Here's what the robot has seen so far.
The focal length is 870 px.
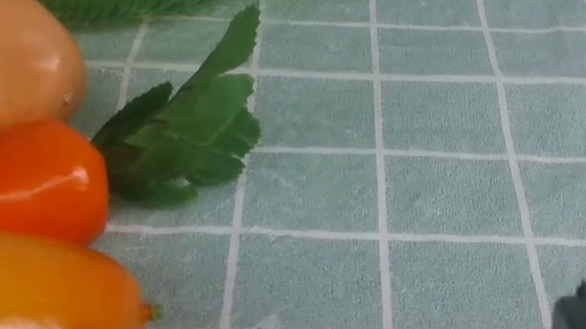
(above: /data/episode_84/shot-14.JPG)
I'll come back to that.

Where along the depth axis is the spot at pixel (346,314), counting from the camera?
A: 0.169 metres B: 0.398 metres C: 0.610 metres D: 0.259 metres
D: 0.259 metres
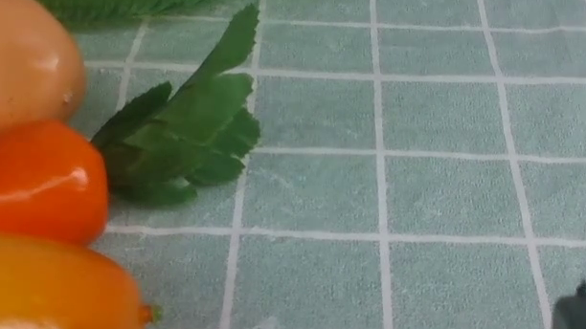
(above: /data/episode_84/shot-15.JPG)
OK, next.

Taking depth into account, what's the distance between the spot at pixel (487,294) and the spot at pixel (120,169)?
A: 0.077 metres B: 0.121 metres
B: 0.121 metres
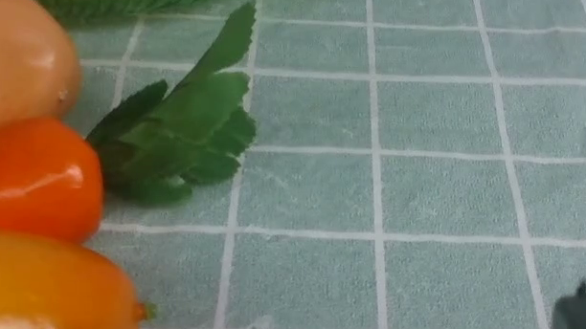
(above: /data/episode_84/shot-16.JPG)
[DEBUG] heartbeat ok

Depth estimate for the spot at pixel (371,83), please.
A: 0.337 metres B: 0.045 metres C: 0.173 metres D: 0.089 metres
A: 0.337 metres
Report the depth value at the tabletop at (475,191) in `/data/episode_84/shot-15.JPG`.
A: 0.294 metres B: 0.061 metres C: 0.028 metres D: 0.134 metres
A: 0.294 metres
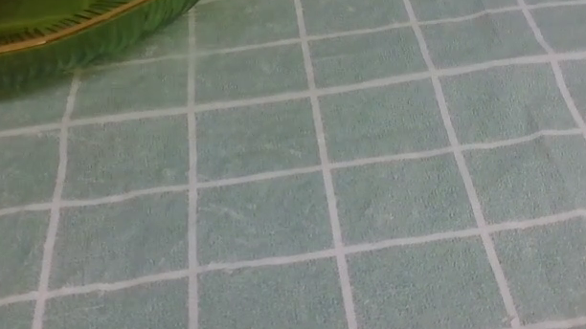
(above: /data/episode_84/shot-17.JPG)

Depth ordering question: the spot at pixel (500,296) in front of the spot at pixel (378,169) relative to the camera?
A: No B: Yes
B: Yes
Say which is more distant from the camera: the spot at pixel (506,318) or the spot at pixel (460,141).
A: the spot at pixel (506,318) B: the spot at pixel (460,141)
B: the spot at pixel (460,141)
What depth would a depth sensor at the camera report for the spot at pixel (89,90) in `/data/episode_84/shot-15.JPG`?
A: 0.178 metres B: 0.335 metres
B: 0.335 metres
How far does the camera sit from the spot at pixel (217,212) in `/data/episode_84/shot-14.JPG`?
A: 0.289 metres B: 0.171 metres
A: 0.289 metres
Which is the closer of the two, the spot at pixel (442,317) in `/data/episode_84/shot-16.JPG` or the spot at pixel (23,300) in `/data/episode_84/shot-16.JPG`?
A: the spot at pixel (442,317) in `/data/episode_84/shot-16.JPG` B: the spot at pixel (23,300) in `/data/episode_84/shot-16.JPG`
B: the spot at pixel (23,300) in `/data/episode_84/shot-16.JPG`
